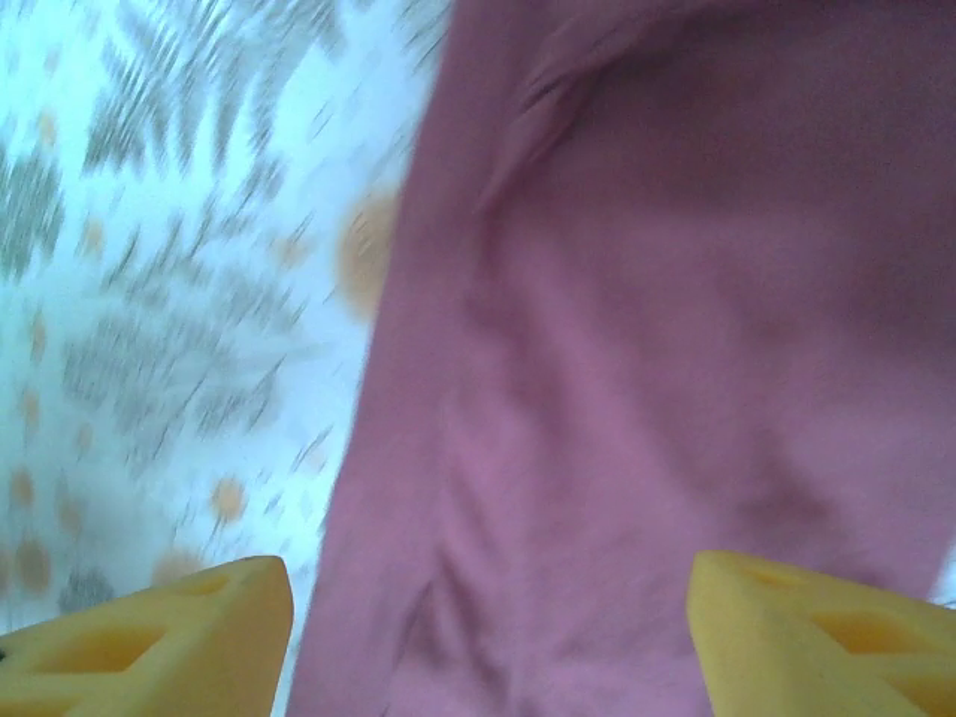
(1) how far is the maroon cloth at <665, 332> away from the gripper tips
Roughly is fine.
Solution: 9 cm
